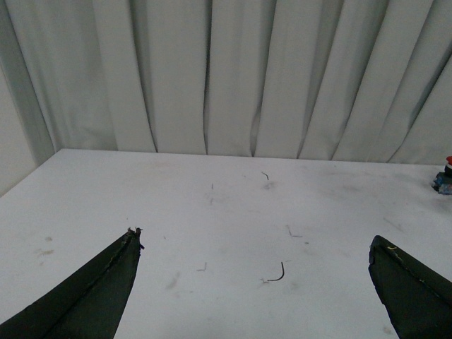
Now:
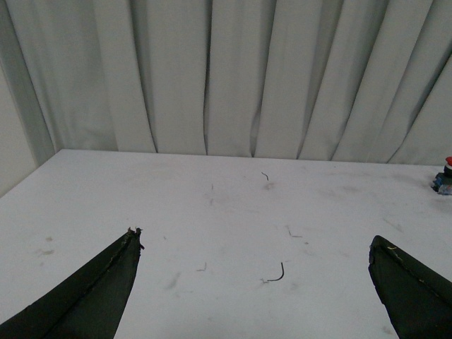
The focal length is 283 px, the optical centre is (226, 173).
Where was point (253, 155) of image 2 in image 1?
[253, 155]
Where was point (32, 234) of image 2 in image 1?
[32, 233]
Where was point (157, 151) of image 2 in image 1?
[157, 151]
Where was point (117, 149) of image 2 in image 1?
[117, 148]
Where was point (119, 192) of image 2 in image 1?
[119, 192]
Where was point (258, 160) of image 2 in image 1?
[258, 160]
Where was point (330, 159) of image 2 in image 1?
[331, 158]
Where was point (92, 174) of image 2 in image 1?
[92, 174]
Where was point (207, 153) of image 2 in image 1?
[207, 153]
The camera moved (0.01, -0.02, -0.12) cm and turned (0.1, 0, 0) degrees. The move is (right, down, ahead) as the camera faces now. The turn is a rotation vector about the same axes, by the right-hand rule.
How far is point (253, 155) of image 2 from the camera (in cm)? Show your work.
Match in image 1: (253, 155)
Lens distortion: small
Corrected for the turn = (253, 155) rotated by (-0.1, 0, 0) degrees = (253, 155)
Disparity in x = 253 − 253 = 0 px, too small to triangulate
Estimated depth ≈ 70.9 cm
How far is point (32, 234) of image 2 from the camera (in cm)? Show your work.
Match in image 1: (32, 233)
Lens distortion: small
Corrected for the turn = (32, 233) rotated by (-0.1, 0, 0) degrees = (32, 234)
Disparity in x = 32 − 32 = 0 px, too small to triangulate
Estimated depth ≈ 45.7 cm
